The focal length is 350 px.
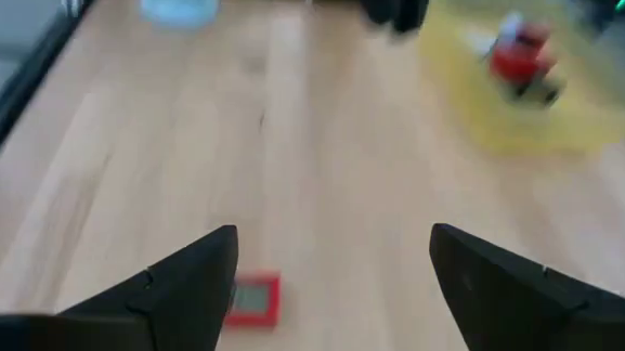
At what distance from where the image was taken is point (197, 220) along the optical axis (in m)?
0.296

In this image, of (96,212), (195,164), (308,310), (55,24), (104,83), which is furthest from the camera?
(55,24)

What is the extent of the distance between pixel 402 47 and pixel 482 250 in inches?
19.23

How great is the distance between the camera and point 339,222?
1.036 feet

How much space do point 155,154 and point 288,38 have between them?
0.261 metres

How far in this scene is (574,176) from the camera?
39.8 centimetres

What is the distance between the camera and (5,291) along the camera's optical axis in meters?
0.240

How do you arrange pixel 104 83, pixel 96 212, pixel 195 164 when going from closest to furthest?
pixel 96 212, pixel 195 164, pixel 104 83

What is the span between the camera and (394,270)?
293 millimetres

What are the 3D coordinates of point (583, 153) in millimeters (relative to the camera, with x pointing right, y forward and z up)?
(324, 424, 27)

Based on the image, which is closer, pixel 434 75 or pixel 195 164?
pixel 195 164

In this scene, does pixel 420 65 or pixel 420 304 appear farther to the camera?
pixel 420 65

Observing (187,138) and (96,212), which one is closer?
(96,212)

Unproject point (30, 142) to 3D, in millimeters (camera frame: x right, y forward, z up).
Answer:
(-264, 323, 31)

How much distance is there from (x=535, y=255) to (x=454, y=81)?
22.3 cm

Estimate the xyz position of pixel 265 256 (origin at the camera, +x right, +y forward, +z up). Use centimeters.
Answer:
(-3.8, 28.5, -6.6)

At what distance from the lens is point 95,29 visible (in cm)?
44.7

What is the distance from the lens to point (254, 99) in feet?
1.322

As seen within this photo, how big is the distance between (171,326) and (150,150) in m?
0.307

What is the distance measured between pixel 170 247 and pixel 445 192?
0.862 ft

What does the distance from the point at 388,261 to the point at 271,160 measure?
0.479 feet

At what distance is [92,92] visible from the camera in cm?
37.5

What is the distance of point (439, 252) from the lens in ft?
0.336
